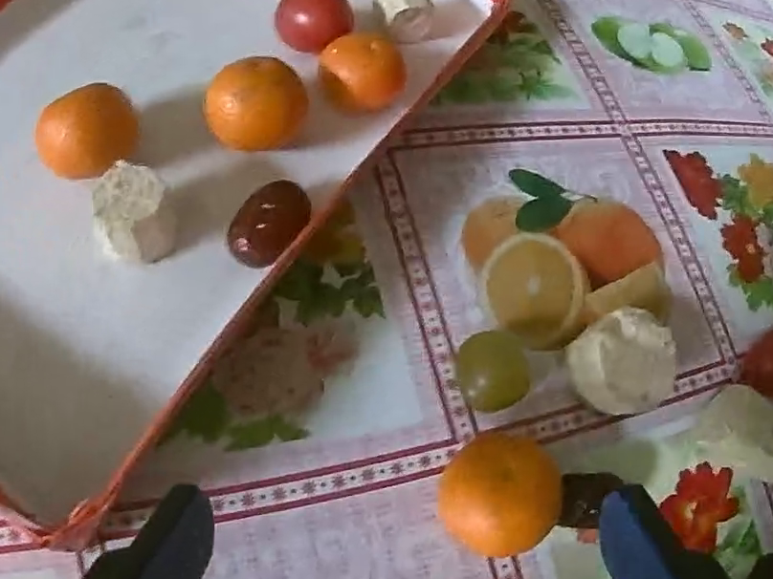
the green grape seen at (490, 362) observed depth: 17.7 centimeters
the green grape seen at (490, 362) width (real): 2.2 centimeters
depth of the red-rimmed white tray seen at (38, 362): 15.6 centimeters
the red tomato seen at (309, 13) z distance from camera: 20.4 centimeters
